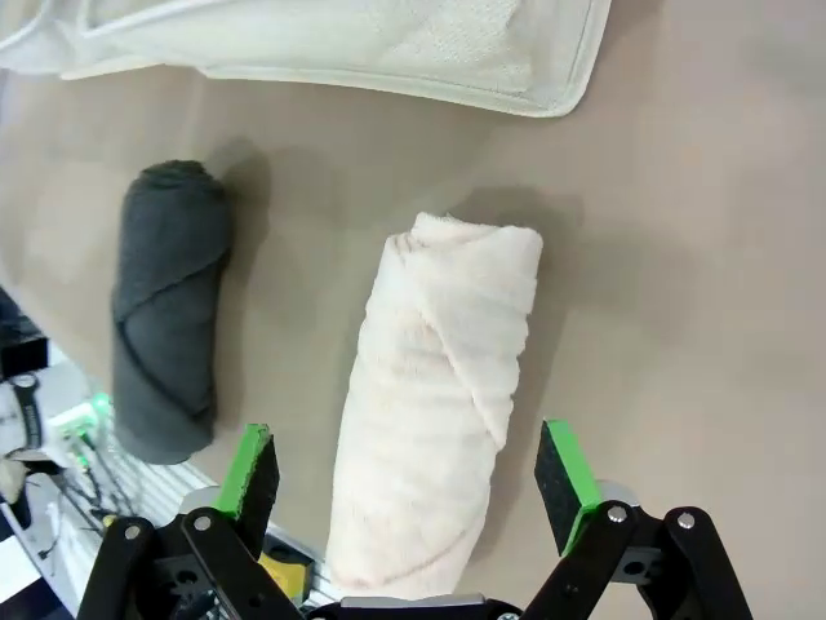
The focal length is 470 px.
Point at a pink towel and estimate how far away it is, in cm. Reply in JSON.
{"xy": [433, 439], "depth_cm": 19.3}
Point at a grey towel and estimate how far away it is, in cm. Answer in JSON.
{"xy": [169, 310], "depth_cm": 25.9}
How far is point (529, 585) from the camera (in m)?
0.25
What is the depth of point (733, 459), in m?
0.20
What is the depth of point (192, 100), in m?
0.30
